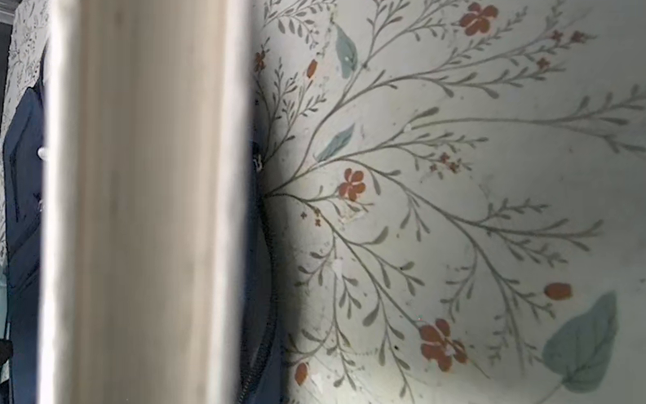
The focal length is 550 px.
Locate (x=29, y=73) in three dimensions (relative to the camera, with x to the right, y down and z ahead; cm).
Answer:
(-42.6, -17.2, 72.4)

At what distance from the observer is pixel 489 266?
0.251 meters

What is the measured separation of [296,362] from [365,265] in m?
0.064

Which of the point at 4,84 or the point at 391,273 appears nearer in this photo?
the point at 391,273

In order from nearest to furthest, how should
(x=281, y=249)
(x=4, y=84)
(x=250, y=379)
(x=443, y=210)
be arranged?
(x=443, y=210)
(x=250, y=379)
(x=281, y=249)
(x=4, y=84)

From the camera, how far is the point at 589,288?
23.0 centimetres

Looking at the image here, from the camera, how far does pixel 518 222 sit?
24.5 centimetres

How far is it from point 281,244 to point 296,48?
0.107 meters

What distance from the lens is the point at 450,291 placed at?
26.1 cm

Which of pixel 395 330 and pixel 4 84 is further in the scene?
pixel 4 84

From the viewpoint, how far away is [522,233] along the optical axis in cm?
24.4

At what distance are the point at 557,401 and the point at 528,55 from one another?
11.5 centimetres

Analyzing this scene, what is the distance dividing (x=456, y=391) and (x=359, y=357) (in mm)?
45

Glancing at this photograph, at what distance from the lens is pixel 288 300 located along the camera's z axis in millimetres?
321

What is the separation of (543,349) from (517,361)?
1.0cm

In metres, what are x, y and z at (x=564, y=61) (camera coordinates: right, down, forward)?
(0.082, -0.050, 0.237)

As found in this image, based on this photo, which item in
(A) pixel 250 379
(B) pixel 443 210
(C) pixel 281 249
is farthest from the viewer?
(C) pixel 281 249

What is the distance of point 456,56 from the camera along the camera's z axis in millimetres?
265

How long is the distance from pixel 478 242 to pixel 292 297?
0.104m

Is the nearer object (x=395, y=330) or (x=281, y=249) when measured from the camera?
(x=395, y=330)

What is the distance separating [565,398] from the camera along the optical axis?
0.765 feet

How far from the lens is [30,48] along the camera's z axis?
0.738 metres

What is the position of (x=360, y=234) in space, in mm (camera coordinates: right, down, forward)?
(14, 13, 292)
